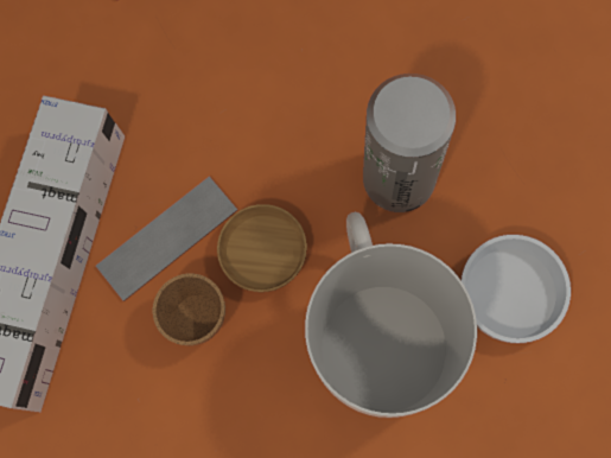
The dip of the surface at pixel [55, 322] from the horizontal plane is 90 degrees.
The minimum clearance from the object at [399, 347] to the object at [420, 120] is 2.7 centimetres.
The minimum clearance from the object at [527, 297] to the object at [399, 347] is 1.4 centimetres.
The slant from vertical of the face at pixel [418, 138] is 90 degrees.
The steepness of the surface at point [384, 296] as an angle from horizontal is 0 degrees.
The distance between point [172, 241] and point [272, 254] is 7.2 centimetres.
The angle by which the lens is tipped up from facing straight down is 14 degrees.
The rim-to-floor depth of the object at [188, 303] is 3.4 centimetres.
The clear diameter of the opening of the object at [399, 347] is 9.7 centimetres.
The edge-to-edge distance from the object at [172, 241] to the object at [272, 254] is 0.8 centimetres.
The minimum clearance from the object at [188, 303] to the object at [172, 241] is 2.4 centimetres.
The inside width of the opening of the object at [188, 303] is 4.3 centimetres.
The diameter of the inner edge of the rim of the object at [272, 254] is 6.0 centimetres.
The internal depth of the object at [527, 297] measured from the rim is 2.0 centimetres.
